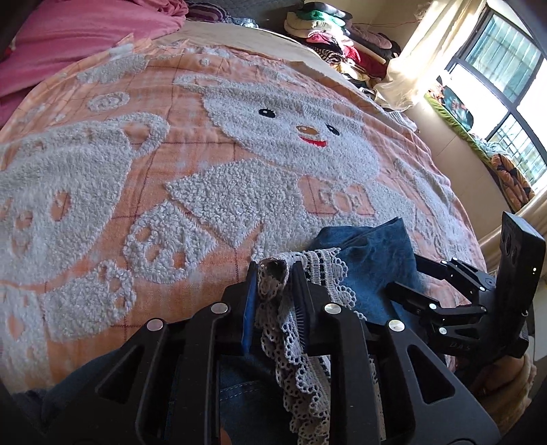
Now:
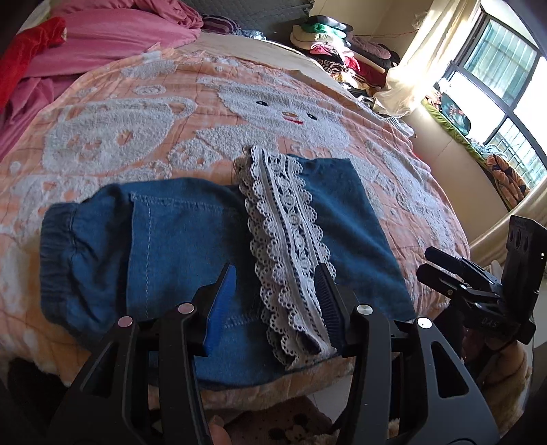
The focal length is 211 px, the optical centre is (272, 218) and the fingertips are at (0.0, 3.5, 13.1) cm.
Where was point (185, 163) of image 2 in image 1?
[155, 266]
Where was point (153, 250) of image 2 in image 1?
out of view
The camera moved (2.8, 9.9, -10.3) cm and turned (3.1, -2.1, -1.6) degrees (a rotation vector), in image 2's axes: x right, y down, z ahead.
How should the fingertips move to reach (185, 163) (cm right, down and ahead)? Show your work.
Match in image 1: (155, 266)
Lens distortion: too large to triangulate
Depth ≈ 22.3 cm
Right of the camera ≈ -10.1 cm
Down from the camera ≈ -6.4 cm
Offset = (right, down, depth) - fingertips = (-10.1, -6.4, 22.3) - (0.0, 3.5, 13.1) = (-10.1, -9.9, 9.2) cm
Is that point where the fingertips would close? no
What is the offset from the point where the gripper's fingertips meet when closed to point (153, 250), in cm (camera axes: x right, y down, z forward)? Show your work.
Match in image 1: out of view, so can't triangulate
Depth ≈ 12.1 cm
Right of the camera ≈ -7.8 cm
Down from the camera ≈ 2.1 cm
Offset = (right, down, depth) - fingertips = (-7.8, 2.1, 12.1) - (0.0, 3.5, 13.1) = (-7.8, -1.4, -1.0) cm
Is that point where the fingertips would close? no
